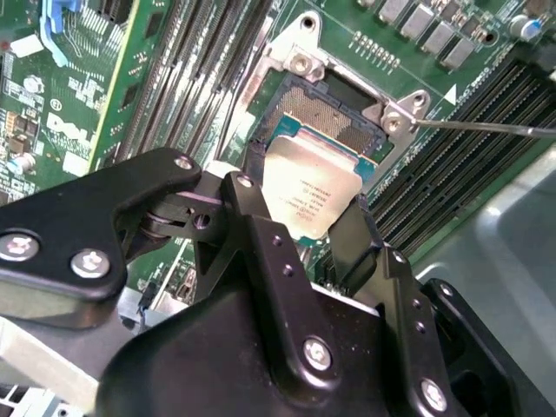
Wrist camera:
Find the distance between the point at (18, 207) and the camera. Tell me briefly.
The depth of the point at (18, 207) is 66 mm.

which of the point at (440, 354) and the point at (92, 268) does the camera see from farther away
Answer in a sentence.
Of the point at (440, 354) and the point at (92, 268), the one sitting further away is the point at (440, 354).

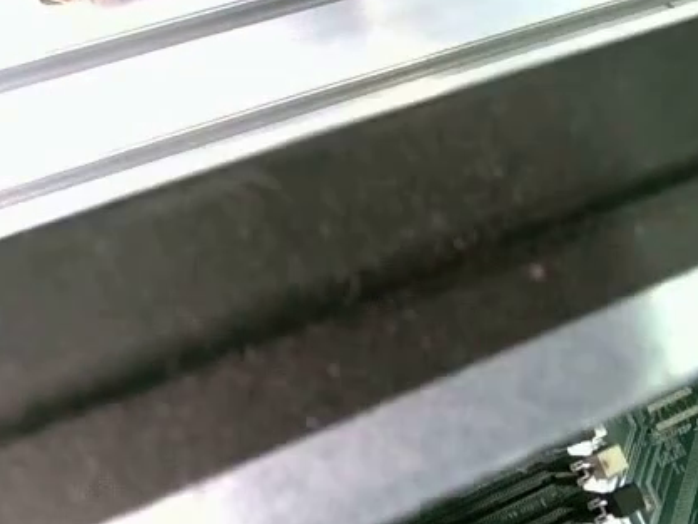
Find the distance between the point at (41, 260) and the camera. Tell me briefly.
The depth of the point at (41, 260) is 30 mm.

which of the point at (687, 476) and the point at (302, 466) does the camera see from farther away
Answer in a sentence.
Of the point at (687, 476) and the point at (302, 466), the one sitting further away is the point at (687, 476).

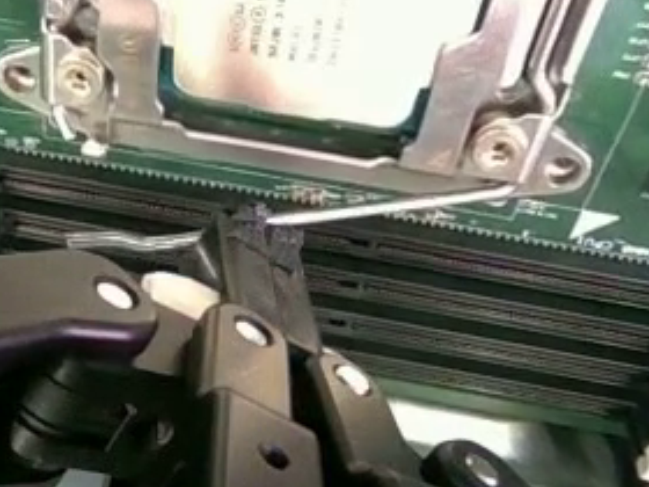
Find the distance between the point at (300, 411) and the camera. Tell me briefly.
The depth of the point at (300, 411) is 122 mm.

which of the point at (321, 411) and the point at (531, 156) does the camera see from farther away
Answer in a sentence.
Of the point at (321, 411) and the point at (531, 156), the one sitting further away is the point at (531, 156).

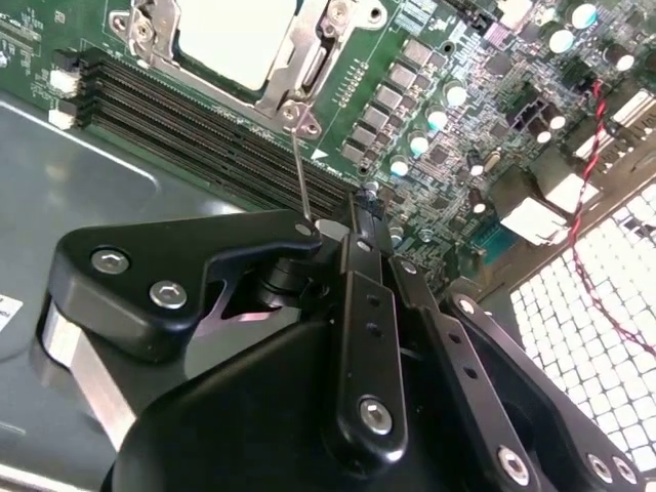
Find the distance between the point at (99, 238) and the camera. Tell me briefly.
The depth of the point at (99, 238) is 76 mm.

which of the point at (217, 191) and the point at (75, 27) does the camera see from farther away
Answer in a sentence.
Of the point at (217, 191) and the point at (75, 27), the one sitting further away is the point at (217, 191).

